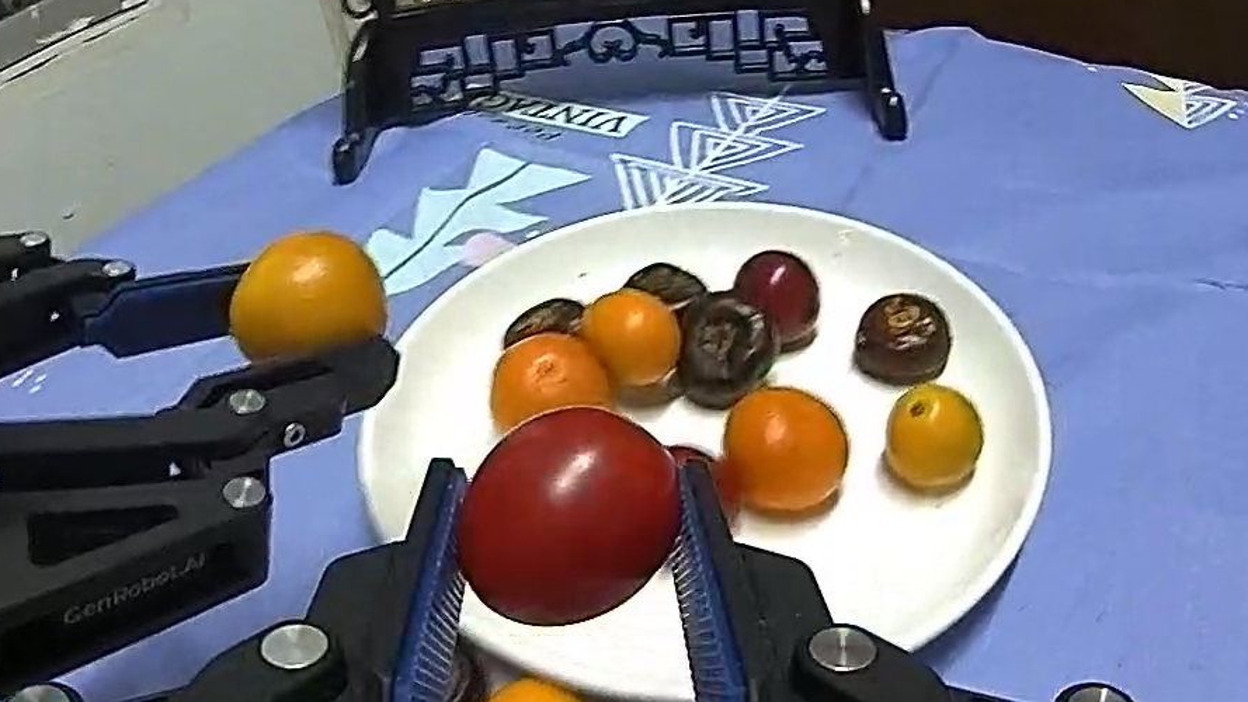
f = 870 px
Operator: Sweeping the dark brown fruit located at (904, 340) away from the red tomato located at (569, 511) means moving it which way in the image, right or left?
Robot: right
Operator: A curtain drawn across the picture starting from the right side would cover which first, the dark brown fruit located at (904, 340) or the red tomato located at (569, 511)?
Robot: the dark brown fruit
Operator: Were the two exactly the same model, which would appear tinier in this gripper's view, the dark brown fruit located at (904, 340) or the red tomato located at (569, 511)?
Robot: the dark brown fruit
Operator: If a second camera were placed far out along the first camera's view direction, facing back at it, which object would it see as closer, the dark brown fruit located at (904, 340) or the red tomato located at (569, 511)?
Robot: the dark brown fruit
